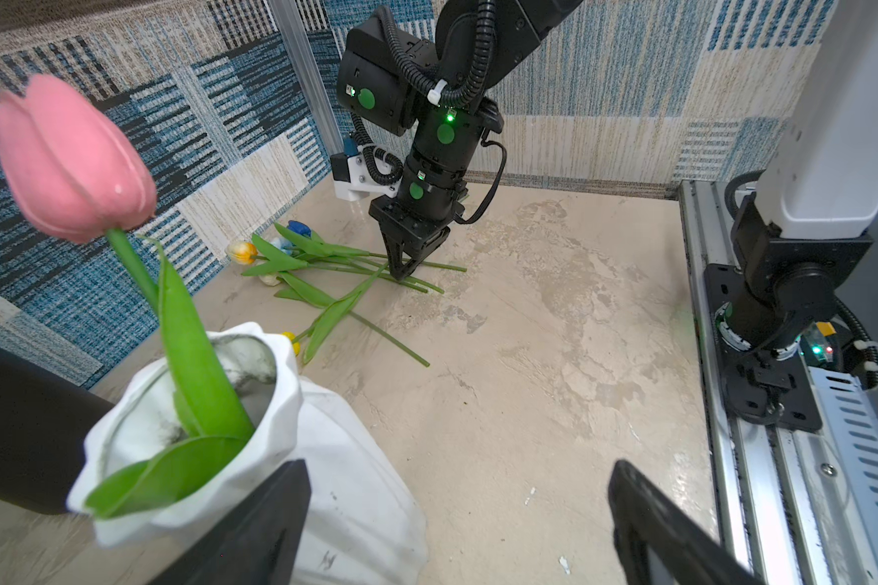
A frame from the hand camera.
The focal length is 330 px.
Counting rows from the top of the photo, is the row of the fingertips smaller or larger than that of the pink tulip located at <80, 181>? larger
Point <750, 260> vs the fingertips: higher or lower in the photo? higher
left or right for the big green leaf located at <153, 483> left
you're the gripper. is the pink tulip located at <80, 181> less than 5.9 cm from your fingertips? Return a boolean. false
